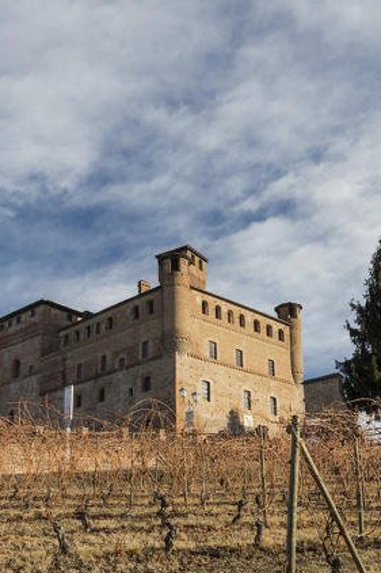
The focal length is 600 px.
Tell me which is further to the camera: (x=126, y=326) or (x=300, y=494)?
(x=126, y=326)

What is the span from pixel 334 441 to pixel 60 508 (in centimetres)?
704

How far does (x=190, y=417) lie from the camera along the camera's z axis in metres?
36.9

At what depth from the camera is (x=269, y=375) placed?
143ft

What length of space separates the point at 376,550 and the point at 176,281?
2913cm

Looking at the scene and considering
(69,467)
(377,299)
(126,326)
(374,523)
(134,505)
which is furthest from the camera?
(126,326)

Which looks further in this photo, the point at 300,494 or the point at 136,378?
the point at 136,378

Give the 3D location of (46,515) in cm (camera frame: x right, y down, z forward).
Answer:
(-330, 526, 1341)

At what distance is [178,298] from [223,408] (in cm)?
800

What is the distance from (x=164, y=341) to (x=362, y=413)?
27697mm

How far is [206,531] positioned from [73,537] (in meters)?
2.66

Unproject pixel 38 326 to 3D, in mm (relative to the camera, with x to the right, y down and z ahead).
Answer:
(-11983, 3194, 46743)

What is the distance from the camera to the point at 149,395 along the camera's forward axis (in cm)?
3811

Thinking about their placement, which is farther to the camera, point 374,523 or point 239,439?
point 239,439

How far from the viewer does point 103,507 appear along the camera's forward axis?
14892 mm

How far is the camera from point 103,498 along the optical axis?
15.3 meters

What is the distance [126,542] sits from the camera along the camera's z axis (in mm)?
10148

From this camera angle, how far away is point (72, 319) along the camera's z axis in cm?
4903

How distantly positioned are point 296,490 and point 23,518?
855cm

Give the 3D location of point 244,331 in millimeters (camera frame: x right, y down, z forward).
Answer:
(3894, 3310, 42919)

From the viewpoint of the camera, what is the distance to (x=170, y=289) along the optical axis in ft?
125

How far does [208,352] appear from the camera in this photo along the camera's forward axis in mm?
39611

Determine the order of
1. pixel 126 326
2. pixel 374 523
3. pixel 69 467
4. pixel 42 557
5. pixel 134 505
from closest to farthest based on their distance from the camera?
pixel 42 557 → pixel 374 523 → pixel 134 505 → pixel 69 467 → pixel 126 326
